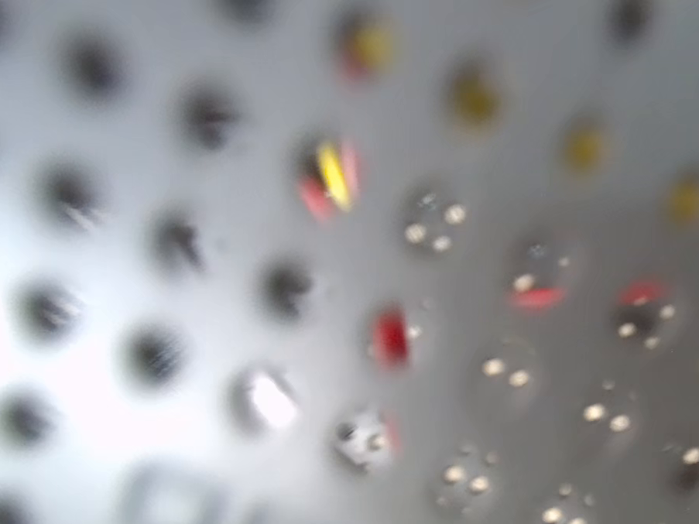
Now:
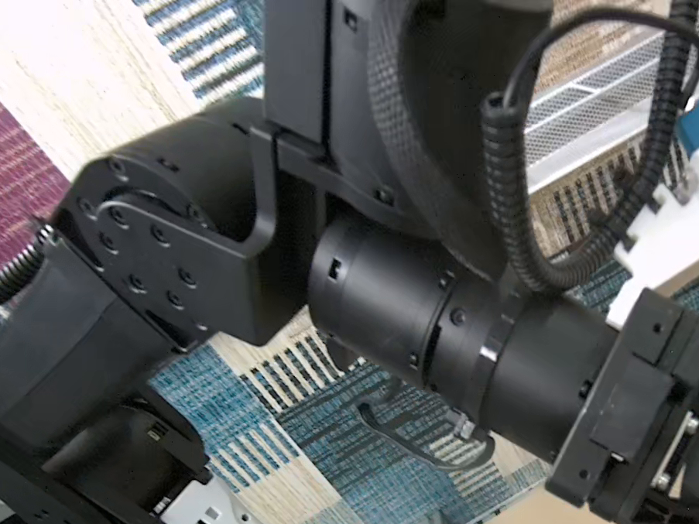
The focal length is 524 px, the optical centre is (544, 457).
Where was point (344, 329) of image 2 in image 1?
moved
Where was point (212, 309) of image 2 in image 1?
moved
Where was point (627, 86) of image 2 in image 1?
out of view
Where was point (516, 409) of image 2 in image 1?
moved
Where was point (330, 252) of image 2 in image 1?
out of view
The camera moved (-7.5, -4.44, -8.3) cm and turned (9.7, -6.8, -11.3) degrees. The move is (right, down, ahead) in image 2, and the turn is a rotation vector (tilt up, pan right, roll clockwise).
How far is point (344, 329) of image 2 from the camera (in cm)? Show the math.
In image 1: it moved, so can't triangulate
Depth ≈ 17.9 cm
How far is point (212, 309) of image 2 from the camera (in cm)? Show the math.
In image 1: it moved, so can't triangulate
Depth ≈ 17.7 cm
